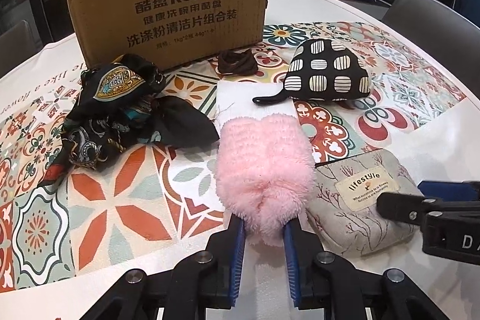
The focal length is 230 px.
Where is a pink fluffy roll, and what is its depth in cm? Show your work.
Position in the image: (265, 163)
Opposite edges: (216, 181), (314, 178)
Size in pixels = √((314 - 216)² + (181 - 178)²) = 98 px
Real size ≈ 5.1 cm
Distance from the camera = focal length · real size / size in pixels = 230 · 5.1 / 98 = 12.0 cm
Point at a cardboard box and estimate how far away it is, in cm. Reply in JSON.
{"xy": [173, 5], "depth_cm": 19.2}
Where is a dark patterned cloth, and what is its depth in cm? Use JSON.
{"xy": [119, 110], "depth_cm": 15.7}
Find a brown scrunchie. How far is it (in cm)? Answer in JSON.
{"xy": [232, 63], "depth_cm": 26.2}
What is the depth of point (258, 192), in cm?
10.9
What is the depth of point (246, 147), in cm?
12.5
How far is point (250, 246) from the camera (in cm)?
14.4
